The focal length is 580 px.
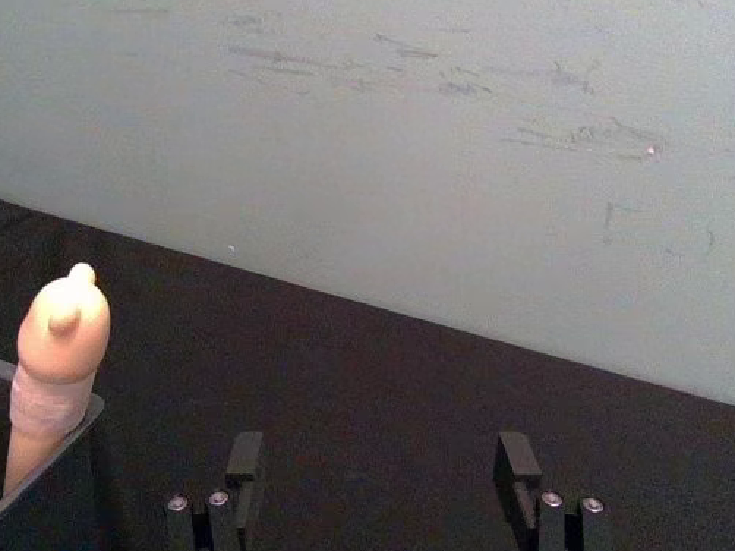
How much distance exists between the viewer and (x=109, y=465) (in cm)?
27.7

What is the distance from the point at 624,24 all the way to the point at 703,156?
0.09m

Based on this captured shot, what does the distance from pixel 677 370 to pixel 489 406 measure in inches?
6.00

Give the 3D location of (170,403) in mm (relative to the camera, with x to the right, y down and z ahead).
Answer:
(-108, 70, 313)

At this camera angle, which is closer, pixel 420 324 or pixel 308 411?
pixel 308 411

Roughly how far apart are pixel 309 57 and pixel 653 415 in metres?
0.31

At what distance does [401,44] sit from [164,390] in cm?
24.7

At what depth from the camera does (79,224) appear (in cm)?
45.4

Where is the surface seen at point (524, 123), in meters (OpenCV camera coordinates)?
(0.096, -0.093, 0.354)

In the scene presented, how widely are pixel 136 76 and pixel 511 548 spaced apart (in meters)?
0.38

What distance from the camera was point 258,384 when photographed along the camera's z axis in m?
0.34

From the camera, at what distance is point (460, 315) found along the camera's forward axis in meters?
0.43

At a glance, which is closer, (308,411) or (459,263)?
(308,411)

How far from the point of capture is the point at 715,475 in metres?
0.33

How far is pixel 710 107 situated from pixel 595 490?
0.725 ft

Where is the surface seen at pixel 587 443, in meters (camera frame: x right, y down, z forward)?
(0.128, 0.098, 0.338)

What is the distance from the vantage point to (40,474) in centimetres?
11.6

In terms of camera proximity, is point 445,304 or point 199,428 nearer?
point 199,428

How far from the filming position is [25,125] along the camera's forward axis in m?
0.44

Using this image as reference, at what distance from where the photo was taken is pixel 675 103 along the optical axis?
0.33 metres

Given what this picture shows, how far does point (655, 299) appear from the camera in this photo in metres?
0.38
